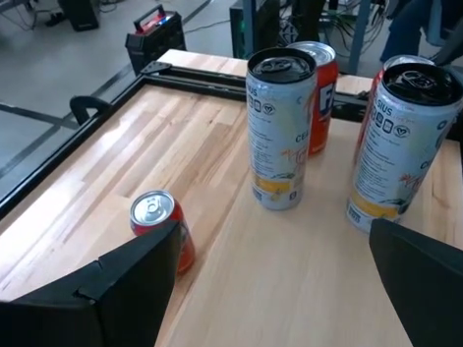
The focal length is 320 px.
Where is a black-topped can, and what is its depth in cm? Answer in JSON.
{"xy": [281, 79], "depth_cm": 23.5}
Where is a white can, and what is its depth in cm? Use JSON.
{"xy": [419, 97], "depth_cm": 21.2}
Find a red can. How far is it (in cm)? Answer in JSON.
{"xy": [156, 207], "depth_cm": 38.7}
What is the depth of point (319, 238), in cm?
32.0
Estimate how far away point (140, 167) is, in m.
0.610
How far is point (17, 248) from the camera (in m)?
0.498
